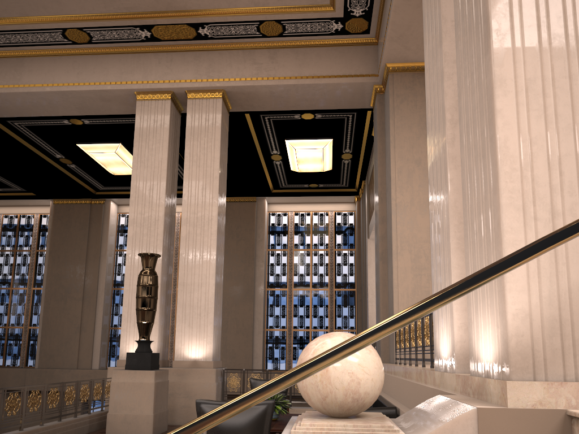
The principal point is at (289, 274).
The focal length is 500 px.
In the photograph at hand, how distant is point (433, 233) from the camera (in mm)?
4152

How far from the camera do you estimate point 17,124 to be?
11759 mm

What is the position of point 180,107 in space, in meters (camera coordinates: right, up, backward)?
(-2.29, 3.50, -10.43)

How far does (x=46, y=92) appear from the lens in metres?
10.0

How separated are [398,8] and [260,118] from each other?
14.7ft

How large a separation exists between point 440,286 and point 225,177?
7032 mm

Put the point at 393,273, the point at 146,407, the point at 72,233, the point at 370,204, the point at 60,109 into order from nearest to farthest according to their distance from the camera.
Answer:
the point at 146,407 < the point at 393,273 < the point at 60,109 < the point at 370,204 < the point at 72,233

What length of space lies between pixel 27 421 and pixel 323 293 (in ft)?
34.2

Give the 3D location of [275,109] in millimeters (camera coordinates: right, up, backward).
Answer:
(-306, 3486, -10569)

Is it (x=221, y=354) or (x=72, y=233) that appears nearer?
(x=221, y=354)

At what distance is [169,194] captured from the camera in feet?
32.3

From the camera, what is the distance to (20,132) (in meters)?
12.2

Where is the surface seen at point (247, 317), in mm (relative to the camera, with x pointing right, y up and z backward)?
(-1319, -1389, -15814)

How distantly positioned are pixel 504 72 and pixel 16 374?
17.0 m

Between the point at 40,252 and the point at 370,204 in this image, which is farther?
the point at 40,252

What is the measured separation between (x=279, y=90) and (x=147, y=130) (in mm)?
2722

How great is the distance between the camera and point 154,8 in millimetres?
8929

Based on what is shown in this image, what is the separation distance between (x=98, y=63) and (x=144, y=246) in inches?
153

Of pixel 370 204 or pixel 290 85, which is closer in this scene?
pixel 290 85

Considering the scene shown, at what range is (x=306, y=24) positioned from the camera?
9.16 metres

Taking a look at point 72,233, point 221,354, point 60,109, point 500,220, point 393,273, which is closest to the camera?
point 500,220

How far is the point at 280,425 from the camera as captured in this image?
18.0ft

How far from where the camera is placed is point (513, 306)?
8.08 ft
